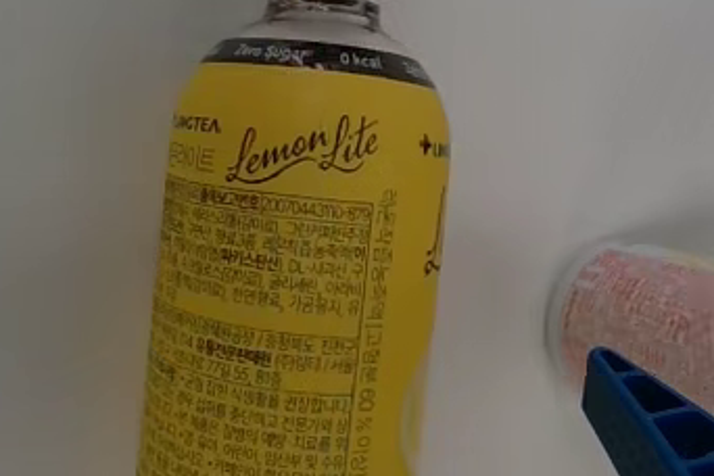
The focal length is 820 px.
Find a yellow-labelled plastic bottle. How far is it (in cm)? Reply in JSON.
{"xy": [305, 199], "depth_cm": 15.8}
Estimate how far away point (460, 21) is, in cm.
24.1
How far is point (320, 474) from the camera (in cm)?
15.9
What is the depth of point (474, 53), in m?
0.243
